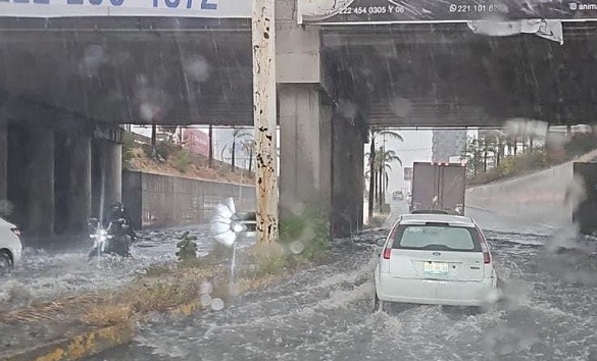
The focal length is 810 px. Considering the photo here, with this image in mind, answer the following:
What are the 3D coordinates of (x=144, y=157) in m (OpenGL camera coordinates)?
(-11.54, 1.72, -60.11)

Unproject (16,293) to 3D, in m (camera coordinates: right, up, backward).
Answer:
(-4.29, -1.72, -12.17)

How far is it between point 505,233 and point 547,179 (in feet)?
55.2

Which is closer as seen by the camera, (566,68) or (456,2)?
(456,2)

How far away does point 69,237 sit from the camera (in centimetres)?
3146

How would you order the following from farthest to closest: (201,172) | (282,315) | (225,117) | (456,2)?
(201,172), (225,117), (456,2), (282,315)

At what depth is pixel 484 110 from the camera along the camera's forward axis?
106 ft

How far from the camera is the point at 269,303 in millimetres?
12638

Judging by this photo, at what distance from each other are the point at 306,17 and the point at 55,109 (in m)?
15.4

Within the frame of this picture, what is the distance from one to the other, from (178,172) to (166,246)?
117ft

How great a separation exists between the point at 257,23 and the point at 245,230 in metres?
12.3

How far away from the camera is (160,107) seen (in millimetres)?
31946

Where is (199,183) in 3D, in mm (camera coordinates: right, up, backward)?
(-7079, -183, -57526)

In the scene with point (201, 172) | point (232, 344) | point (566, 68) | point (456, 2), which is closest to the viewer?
point (232, 344)

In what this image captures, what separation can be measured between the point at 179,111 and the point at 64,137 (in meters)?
5.08

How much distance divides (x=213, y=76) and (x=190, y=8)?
23.6 feet

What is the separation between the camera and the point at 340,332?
10118 millimetres

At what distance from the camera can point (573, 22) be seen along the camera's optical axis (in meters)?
18.2

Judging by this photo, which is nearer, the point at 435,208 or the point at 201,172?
the point at 435,208

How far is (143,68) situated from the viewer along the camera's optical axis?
23.9 m

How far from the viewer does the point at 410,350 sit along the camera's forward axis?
907cm

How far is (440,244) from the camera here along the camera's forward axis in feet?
37.2

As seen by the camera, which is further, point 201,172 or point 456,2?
point 201,172
